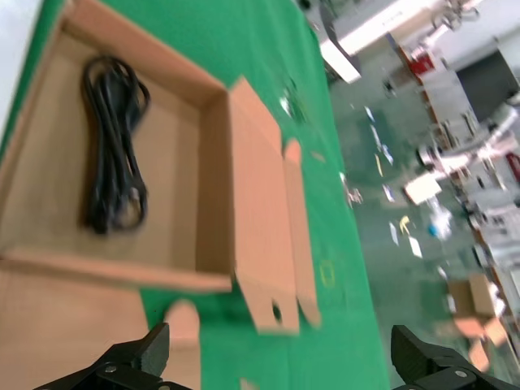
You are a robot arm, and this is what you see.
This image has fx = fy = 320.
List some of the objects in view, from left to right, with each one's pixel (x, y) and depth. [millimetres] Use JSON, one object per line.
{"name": "black power cable", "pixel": [118, 100], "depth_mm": 307}
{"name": "open cardboard box", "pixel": [226, 200], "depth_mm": 340}
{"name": "white paper piece", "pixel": [387, 191], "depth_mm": 3440}
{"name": "white paper piece", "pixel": [414, 244], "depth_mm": 3501}
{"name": "clear plastic object", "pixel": [439, 227], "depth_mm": 4531}
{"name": "open cardboard box", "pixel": [474, 316], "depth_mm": 3422}

